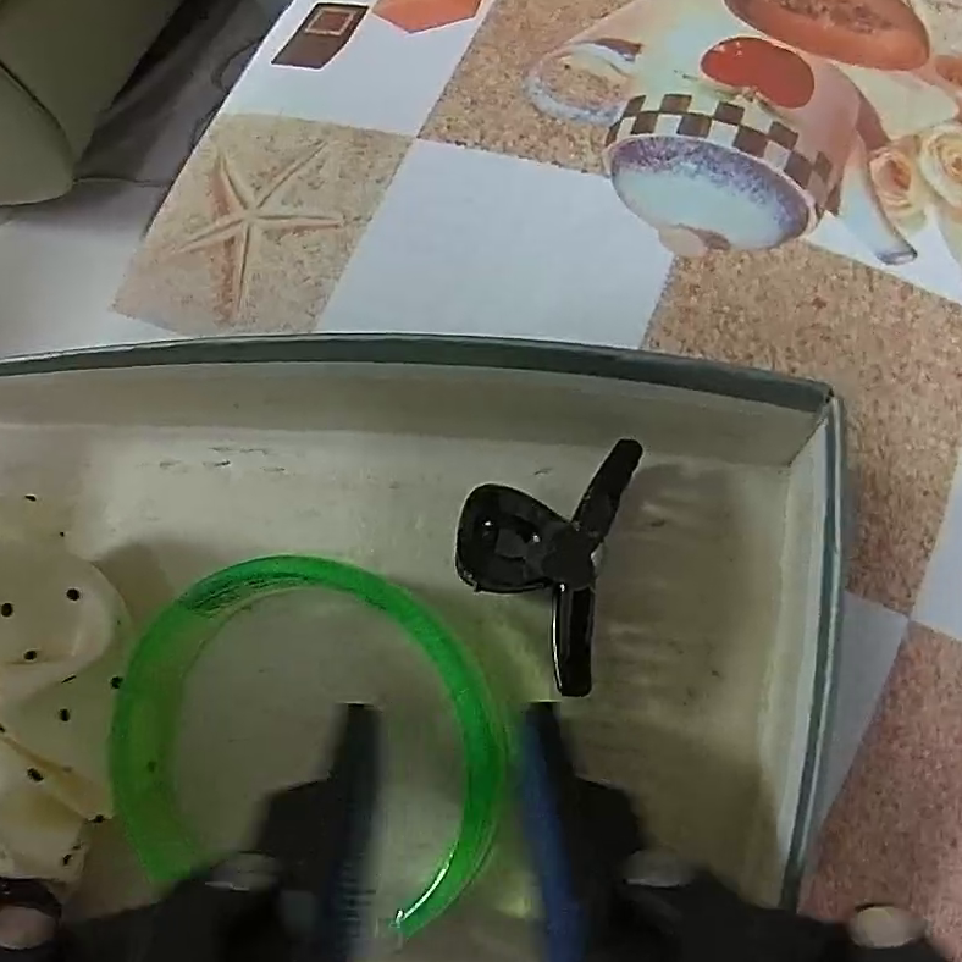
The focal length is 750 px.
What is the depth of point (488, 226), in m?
0.149
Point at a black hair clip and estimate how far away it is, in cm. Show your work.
Position in the image: (514, 547)
Edge pixels: (458, 537), (596, 567)
Apparent span = sqrt((596 - 458)^2 + (567 - 537)^2) = 141 px
Real span ≈ 2.2 cm
Distance from the camera = focal length * real span / apparent span = 750 * 2.2 / 141 = 11.7 cm
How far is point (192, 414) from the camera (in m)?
0.149
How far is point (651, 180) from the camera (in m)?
0.140
